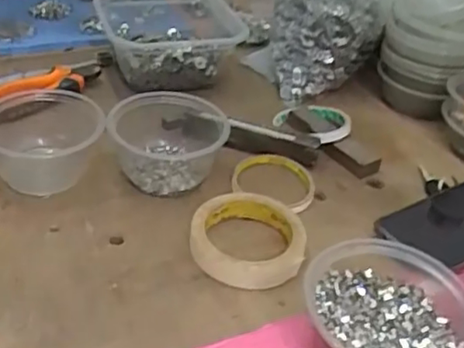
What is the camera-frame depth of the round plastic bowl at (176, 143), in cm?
61.8
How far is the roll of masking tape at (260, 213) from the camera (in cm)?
54.0
